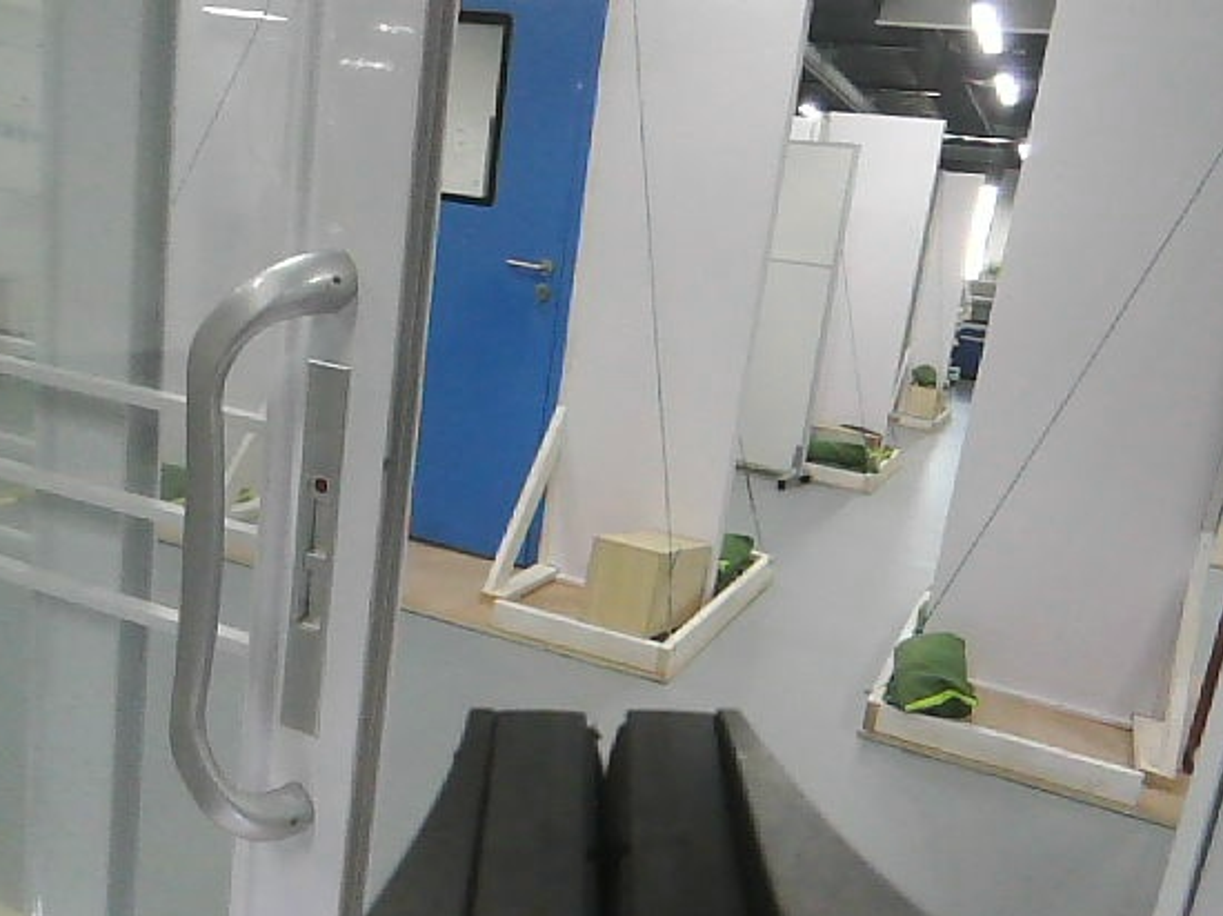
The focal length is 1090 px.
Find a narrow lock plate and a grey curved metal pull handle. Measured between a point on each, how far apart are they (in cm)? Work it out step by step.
Narrow lock plate: at (321, 483), depth ≈ 59.6 cm
Grey curved metal pull handle: at (316, 283), depth ≈ 55.6 cm
Difference in the image plane ≈ 10.1 cm
Depth difference = 59.6 - 55.6 = 4.0 cm
Distance = sqrt(difference in the image plane^2 + depth difference^2) = sqrt(10.1^2 + 4.0^2) = 10.9 cm
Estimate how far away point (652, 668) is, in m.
2.901
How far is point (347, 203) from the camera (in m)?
0.566
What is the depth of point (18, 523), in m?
0.725
